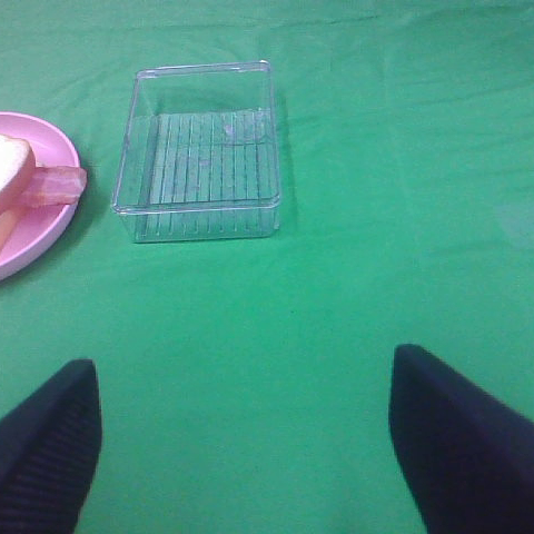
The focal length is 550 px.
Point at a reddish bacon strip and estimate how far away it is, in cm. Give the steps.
Location: (55, 184)
Endpoints: (27, 187), (86, 184)
Size in pixels = sqrt((86 - 27)^2 + (187 - 184)^2) = 59 px
Physical size ≈ 4.8 cm
Distance from the camera = focal length * physical size / size in pixels = 550 * 4.8 / 59 = 44.7 cm
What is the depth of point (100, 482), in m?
0.34
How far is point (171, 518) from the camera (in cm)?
32.8
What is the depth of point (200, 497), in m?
0.33
